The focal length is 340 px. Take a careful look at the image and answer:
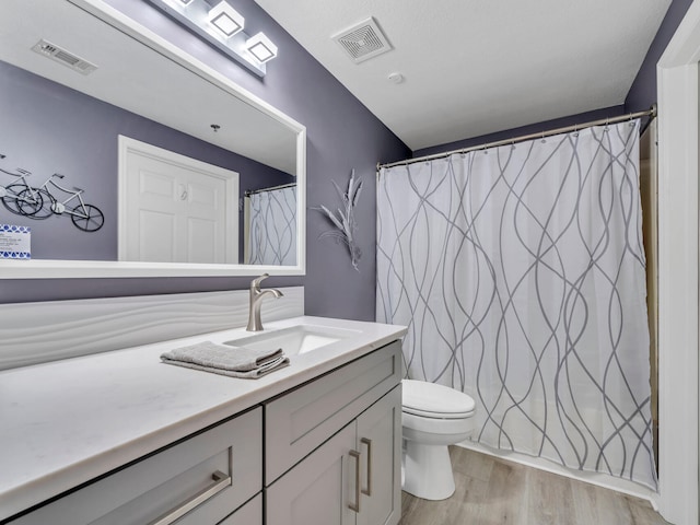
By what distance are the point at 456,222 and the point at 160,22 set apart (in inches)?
68.6

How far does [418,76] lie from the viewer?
6.42 ft

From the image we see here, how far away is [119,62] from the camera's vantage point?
999 millimetres

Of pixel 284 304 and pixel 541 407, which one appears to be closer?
pixel 284 304

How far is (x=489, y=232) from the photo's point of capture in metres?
2.03

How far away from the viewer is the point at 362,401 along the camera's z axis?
1065 millimetres

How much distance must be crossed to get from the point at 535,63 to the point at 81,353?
239cm

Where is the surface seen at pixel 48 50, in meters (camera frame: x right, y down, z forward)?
(-0.78, -0.55, 0.87)

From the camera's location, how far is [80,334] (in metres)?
0.89

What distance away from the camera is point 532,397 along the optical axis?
6.22ft

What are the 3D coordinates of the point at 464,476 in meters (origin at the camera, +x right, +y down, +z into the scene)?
(0.62, 1.16, 1.81)

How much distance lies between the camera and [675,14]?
1376mm

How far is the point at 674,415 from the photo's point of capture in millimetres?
1447

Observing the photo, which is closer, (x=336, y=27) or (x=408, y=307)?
(x=336, y=27)

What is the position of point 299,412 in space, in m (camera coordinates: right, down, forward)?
(-0.12, 0.36, 0.80)

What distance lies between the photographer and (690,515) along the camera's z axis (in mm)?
1415

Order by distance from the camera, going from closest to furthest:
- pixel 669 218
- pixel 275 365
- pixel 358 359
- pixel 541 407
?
pixel 275 365, pixel 358 359, pixel 669 218, pixel 541 407

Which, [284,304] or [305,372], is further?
[284,304]

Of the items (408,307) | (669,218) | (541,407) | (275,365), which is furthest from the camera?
(408,307)

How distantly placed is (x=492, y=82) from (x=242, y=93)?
59.5 inches

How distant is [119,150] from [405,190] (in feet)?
5.65

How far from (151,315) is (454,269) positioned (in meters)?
1.68

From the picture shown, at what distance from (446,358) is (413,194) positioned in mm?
1104
